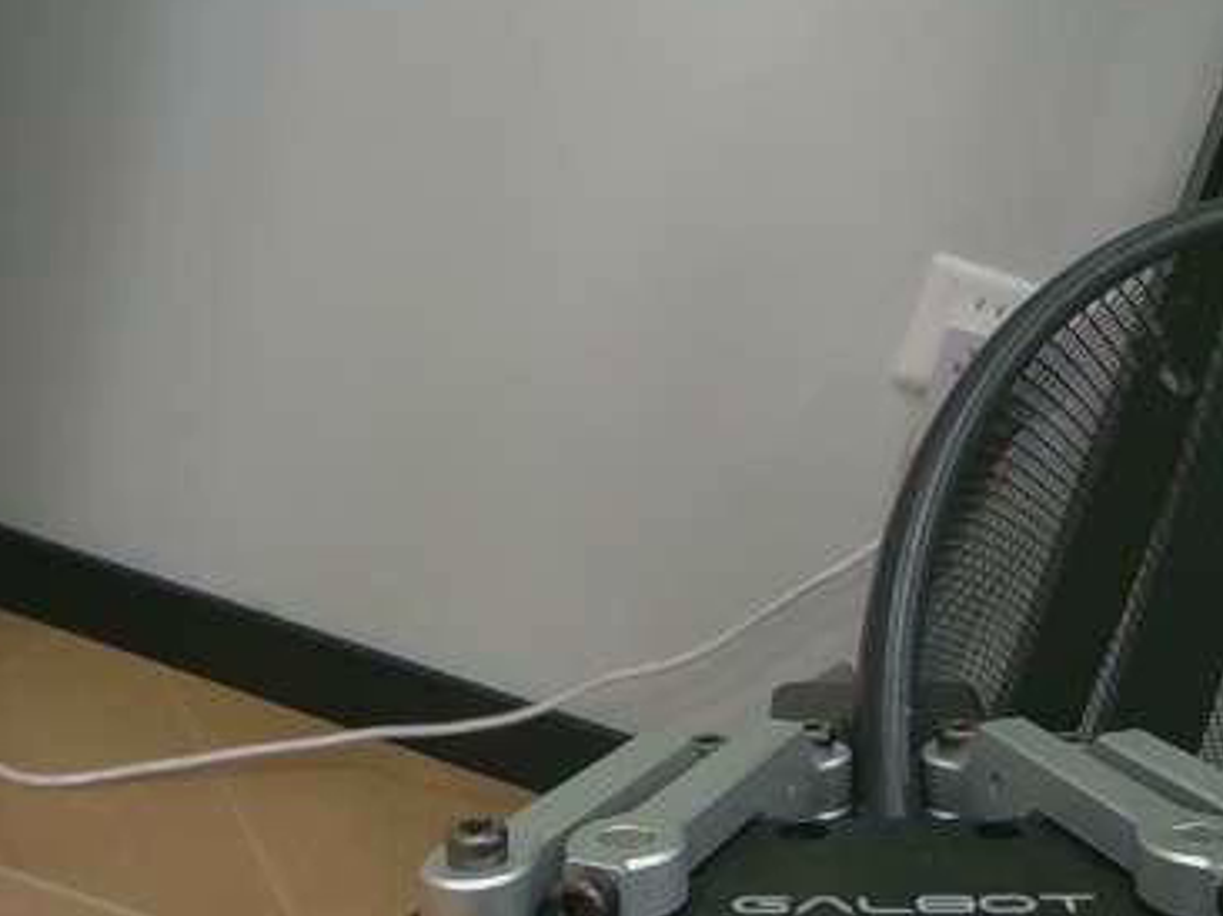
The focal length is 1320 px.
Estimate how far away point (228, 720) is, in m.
0.859
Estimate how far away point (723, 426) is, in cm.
84.3
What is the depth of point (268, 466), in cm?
87.5
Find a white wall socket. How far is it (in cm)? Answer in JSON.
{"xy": [967, 299], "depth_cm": 80.1}
